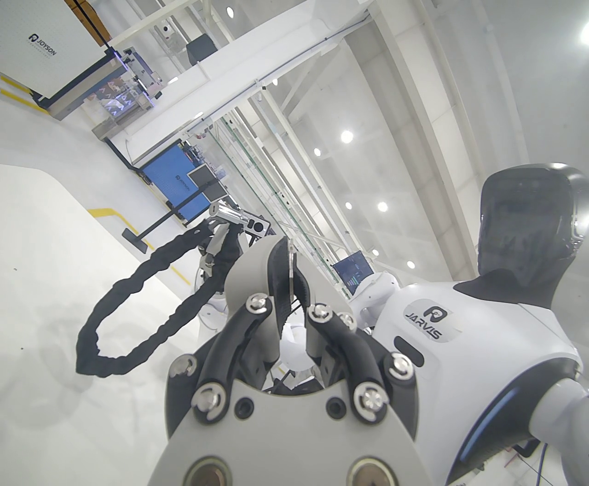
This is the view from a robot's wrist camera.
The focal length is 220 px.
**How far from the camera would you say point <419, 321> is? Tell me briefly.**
About 0.38 m.

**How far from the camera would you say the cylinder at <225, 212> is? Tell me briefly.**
About 0.26 m.

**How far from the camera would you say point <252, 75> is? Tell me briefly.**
About 3.78 m.

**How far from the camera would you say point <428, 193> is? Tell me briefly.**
About 4.18 m.

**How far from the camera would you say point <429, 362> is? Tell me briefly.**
About 0.34 m.

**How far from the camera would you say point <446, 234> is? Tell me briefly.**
About 4.30 m.

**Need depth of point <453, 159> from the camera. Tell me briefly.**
Close to 3.34 m.

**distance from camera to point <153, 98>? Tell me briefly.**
Looks like 3.56 m.

